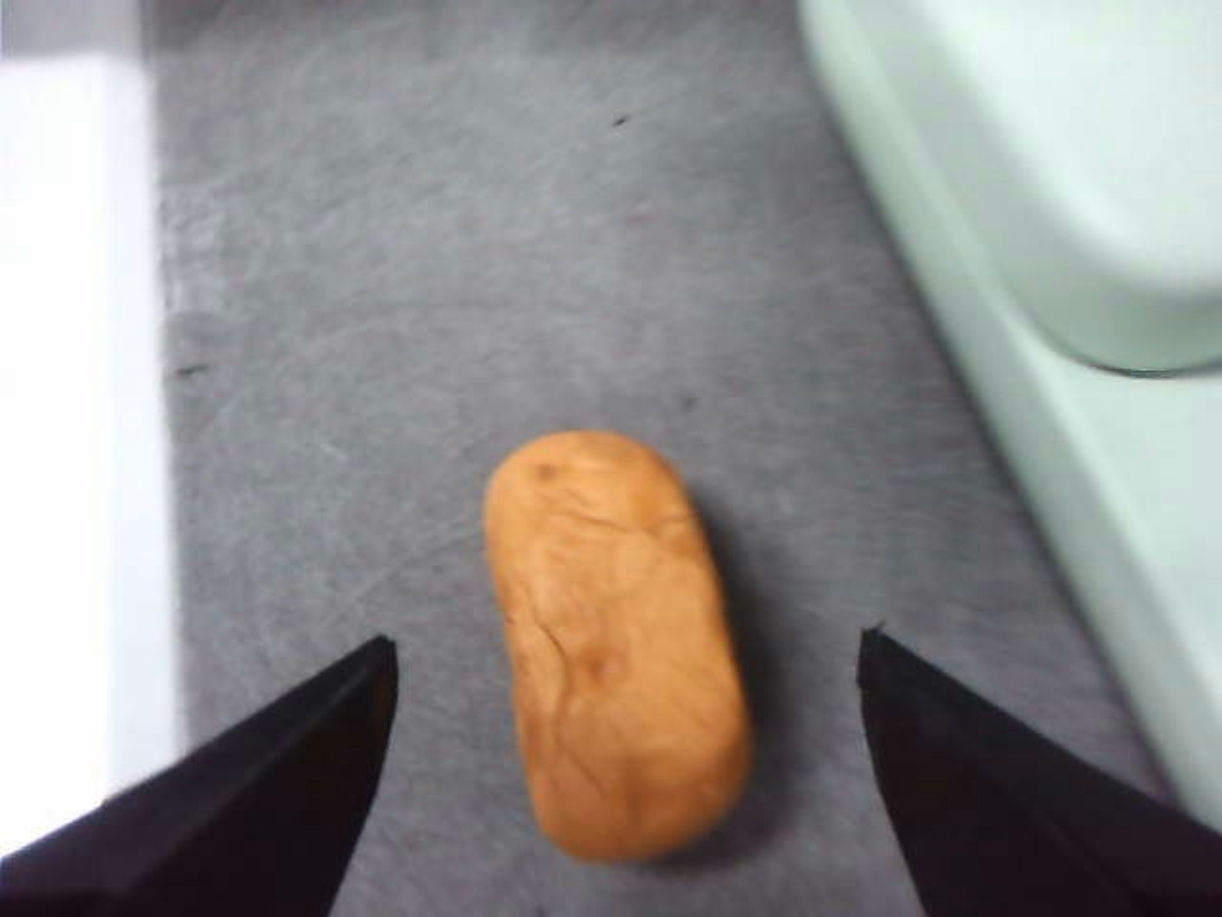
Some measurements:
[request] How much is the width of the potato, in inches?
[reply] about 1.8 in
[request] I'd like the real length of the potato, please. Use inches.
[reply] about 3.6 in
